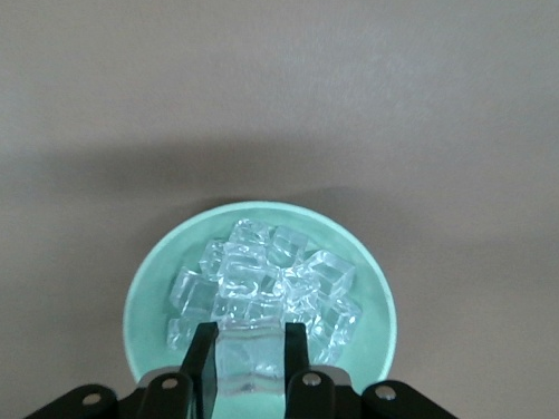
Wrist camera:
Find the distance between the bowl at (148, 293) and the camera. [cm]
About 22.5cm from the camera.
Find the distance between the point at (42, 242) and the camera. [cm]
About 26.1cm from the camera.
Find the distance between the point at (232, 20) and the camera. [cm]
About 23.5cm from the camera.
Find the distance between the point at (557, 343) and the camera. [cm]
About 27.5cm from the camera.
